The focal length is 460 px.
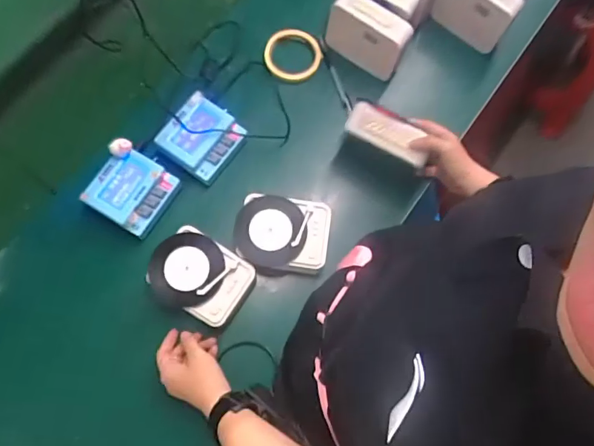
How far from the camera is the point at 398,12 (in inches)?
27.23

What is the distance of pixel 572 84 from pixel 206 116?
121.0 cm

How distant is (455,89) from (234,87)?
40.0 cm

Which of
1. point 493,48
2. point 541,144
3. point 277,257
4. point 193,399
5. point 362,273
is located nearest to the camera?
point 362,273

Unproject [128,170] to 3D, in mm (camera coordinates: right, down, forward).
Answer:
(-244, -76, 669)

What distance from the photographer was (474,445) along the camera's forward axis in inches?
8.24

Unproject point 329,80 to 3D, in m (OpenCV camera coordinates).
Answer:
(0.054, -0.236, 0.768)

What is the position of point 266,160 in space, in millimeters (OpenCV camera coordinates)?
(-47, -98, 718)

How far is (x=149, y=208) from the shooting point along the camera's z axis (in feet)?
2.19

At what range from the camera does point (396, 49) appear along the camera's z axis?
698mm

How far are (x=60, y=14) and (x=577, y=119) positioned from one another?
1.45 metres

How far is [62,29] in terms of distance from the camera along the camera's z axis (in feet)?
2.50

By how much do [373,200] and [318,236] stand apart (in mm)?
174

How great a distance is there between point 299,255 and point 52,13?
1.880ft

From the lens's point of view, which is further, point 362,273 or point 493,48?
point 493,48

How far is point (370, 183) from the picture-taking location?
2.536ft

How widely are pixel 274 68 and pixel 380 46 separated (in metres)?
0.17

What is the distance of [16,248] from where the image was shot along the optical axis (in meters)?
0.73

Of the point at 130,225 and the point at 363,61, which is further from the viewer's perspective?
the point at 363,61

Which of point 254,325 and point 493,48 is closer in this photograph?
point 254,325

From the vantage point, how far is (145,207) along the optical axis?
66.6 centimetres

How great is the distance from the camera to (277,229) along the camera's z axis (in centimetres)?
64.7

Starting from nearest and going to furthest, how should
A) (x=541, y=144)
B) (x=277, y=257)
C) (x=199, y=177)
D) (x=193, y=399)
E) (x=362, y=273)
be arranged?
(x=362, y=273) < (x=193, y=399) < (x=277, y=257) < (x=199, y=177) < (x=541, y=144)
